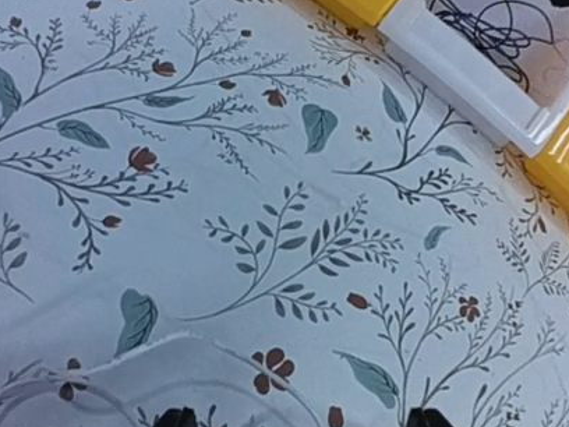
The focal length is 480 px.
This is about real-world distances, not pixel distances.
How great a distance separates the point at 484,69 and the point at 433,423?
0.728 feet

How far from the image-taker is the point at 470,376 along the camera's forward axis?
19.1 centimetres

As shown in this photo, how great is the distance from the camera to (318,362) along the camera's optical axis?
16.8 centimetres

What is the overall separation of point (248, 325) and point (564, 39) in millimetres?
302

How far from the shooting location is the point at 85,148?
0.17 metres

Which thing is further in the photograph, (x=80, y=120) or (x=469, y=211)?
(x=469, y=211)

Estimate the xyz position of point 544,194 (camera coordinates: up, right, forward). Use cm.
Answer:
(1.1, 17.6, 28.8)

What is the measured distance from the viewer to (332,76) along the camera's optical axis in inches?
10.01

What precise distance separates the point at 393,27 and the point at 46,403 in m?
0.24

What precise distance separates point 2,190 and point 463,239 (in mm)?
210

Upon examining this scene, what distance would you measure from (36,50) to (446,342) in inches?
8.77

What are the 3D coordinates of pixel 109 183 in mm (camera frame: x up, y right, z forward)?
(11, -65, 170)

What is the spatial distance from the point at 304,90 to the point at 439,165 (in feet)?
0.28

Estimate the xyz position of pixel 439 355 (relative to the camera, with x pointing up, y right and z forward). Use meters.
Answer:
(-0.061, 0.066, 0.191)

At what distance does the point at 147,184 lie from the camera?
0.578 feet

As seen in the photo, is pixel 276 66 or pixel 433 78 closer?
pixel 276 66

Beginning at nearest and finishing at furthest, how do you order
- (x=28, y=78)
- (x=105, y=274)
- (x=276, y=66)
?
(x=105, y=274) < (x=28, y=78) < (x=276, y=66)

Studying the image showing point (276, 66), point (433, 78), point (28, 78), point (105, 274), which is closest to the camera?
point (105, 274)

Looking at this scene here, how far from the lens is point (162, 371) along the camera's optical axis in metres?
0.14

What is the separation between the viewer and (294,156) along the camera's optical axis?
0.21 m

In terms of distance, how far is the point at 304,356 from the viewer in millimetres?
167

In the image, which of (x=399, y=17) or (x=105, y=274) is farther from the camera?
(x=399, y=17)

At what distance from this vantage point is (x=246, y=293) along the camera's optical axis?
171mm
